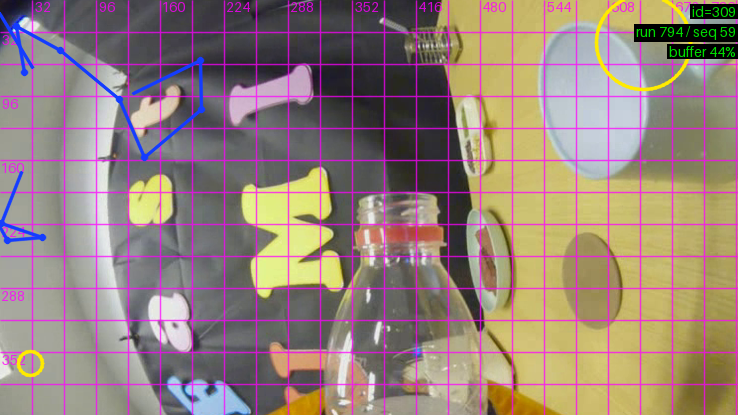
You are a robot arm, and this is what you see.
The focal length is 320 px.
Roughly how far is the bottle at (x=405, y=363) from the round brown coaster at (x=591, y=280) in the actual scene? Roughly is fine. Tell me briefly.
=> I'd say 270 mm.
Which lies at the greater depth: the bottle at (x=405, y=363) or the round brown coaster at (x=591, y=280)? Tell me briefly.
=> The round brown coaster, I'd say.
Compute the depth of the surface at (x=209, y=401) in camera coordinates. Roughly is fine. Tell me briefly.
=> Roughly 930 mm.
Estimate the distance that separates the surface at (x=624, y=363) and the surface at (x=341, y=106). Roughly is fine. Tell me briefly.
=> Roughly 895 mm in a straight line.
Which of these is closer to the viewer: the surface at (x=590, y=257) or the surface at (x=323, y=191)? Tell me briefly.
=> It looks like the surface at (x=590, y=257) is nearer.
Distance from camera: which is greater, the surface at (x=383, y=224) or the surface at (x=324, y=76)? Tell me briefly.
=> Farther: the surface at (x=324, y=76)
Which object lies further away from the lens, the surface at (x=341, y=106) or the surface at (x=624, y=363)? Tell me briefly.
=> The surface at (x=341, y=106) sits farther back.
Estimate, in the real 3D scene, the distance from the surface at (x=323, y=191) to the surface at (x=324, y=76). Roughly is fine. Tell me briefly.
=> They're about 399 mm apart.
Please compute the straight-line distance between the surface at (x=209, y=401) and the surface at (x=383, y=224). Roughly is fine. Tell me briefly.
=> About 1329 mm apart.
